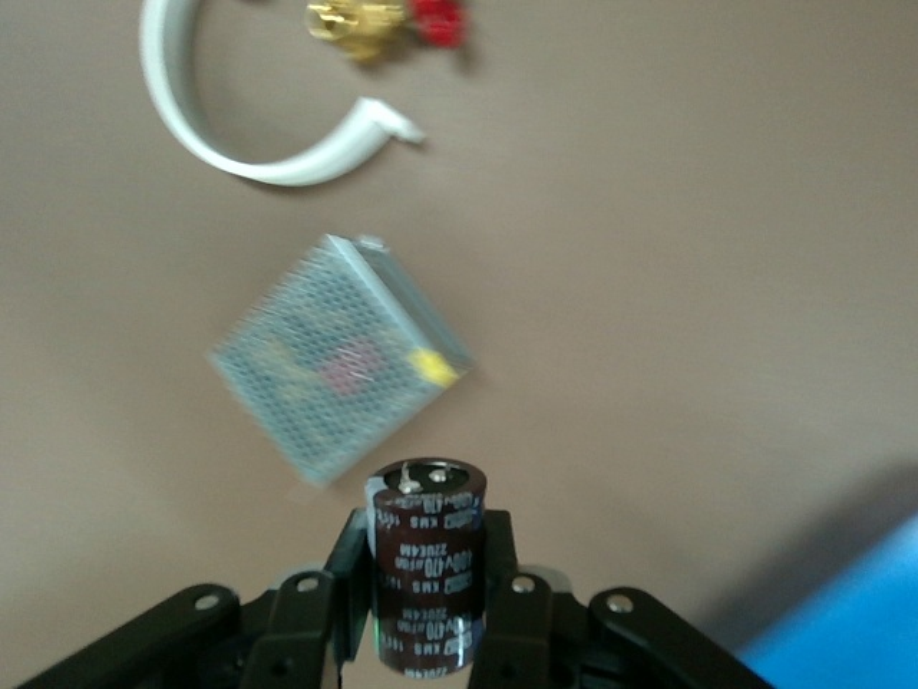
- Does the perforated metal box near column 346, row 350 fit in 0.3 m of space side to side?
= yes
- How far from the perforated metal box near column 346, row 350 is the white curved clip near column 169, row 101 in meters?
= 0.189
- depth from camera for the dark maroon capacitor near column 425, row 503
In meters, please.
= 0.127
